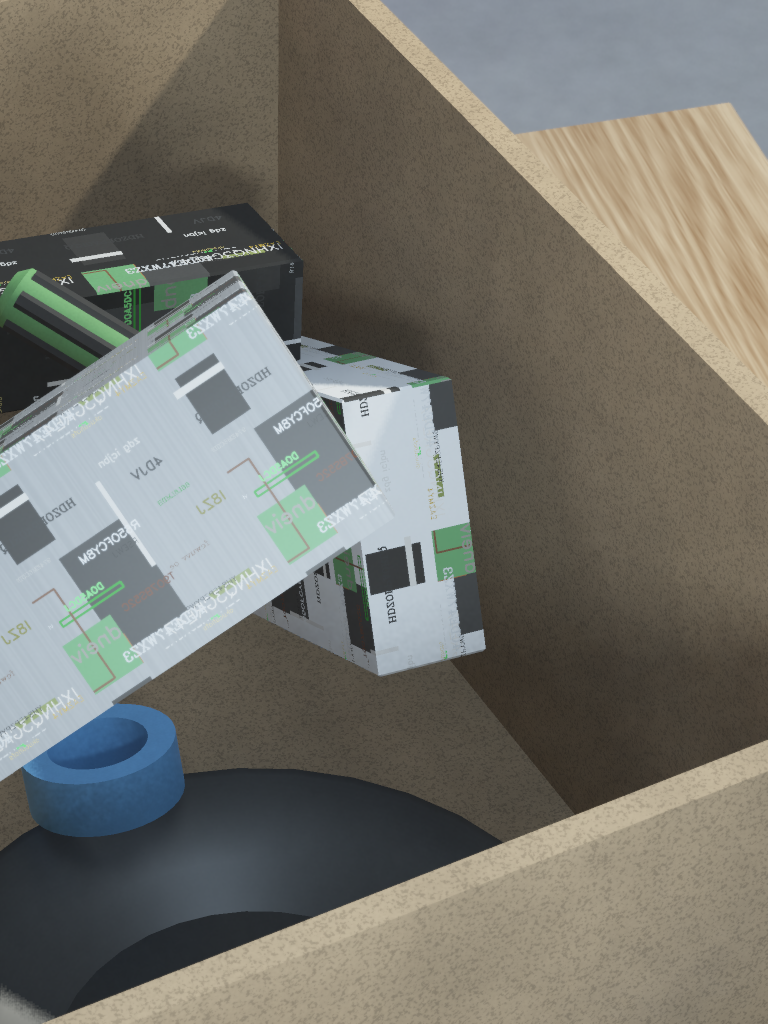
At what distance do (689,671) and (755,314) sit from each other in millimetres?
342

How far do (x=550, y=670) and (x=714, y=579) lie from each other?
12.9cm

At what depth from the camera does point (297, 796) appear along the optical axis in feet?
3.46

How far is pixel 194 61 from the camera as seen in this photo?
1088mm

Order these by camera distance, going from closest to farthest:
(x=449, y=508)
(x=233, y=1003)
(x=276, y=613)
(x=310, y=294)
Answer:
(x=233, y=1003)
(x=449, y=508)
(x=276, y=613)
(x=310, y=294)

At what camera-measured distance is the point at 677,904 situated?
80.4 cm

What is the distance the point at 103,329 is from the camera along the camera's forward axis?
969mm

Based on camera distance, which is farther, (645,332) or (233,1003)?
(645,332)

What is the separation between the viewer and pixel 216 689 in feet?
3.67

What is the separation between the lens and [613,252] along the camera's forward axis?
3.098 feet

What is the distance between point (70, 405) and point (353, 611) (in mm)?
208

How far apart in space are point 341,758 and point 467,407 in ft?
0.42

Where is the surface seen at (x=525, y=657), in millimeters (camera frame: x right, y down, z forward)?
(46, 47, 1074)

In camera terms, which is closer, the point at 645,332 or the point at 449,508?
the point at 645,332

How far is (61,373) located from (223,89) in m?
0.14

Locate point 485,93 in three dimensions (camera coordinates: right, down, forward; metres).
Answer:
(0.079, -0.324, 2.575)

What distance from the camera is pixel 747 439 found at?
900mm

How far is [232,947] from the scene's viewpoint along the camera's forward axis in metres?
1.03

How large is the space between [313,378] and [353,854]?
0.15 meters

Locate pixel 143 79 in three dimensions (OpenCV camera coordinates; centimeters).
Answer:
(-7.8, -14.1, 108.2)

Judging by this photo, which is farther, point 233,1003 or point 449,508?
point 449,508

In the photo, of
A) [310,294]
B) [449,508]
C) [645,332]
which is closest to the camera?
[645,332]

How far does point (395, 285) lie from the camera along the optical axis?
107.6 cm
